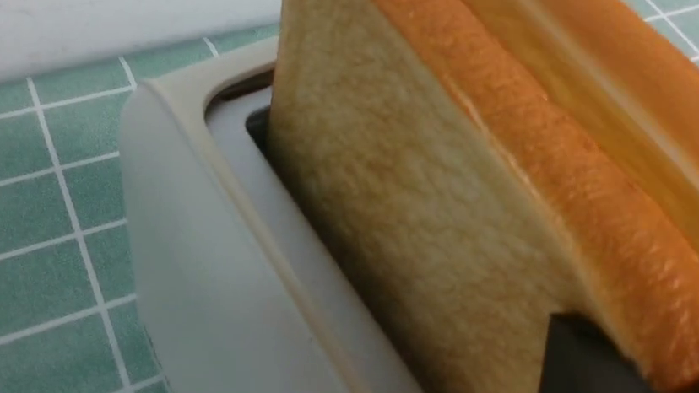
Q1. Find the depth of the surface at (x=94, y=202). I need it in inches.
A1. around 13.9in

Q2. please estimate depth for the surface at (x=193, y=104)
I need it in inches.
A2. around 6.9in

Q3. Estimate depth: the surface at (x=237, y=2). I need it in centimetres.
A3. around 44.1cm

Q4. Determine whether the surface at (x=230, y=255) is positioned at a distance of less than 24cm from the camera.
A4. yes

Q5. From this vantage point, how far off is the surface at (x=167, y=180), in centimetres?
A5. around 18.2cm

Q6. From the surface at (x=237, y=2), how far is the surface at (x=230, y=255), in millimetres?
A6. around 308mm

